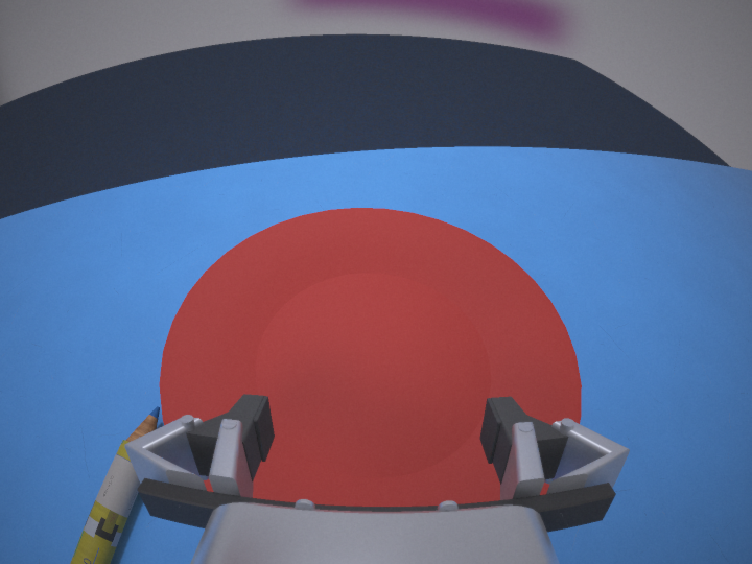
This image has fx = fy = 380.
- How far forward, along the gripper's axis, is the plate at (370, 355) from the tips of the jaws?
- 80 millimeters
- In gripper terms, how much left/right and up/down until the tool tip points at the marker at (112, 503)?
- Left: 122 millimeters, down: 49 millimeters
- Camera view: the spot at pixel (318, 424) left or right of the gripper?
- Left
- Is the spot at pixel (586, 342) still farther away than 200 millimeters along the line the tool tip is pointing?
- No
